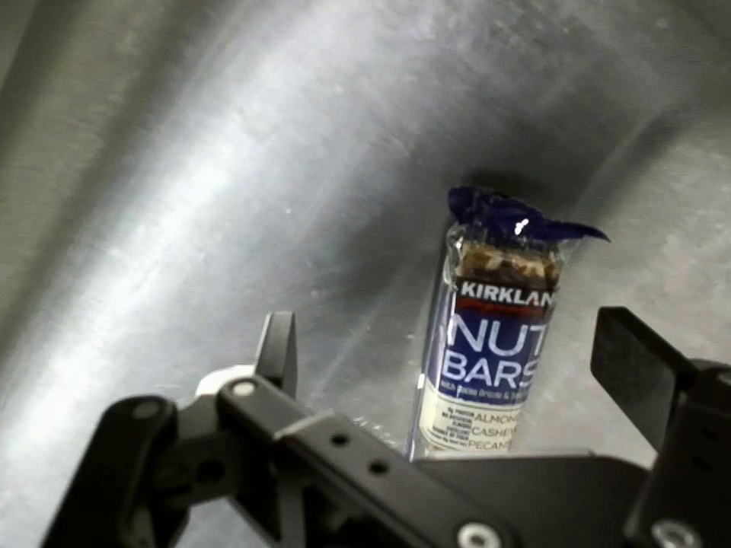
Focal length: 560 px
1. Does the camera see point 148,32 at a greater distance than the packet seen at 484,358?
No.
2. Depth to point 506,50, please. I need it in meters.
0.152 meters.
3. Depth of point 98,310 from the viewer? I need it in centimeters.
19.7 centimeters.
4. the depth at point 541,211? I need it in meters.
0.173 meters.
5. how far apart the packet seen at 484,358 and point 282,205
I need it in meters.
0.080 meters.
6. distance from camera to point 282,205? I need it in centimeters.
17.6 centimeters.
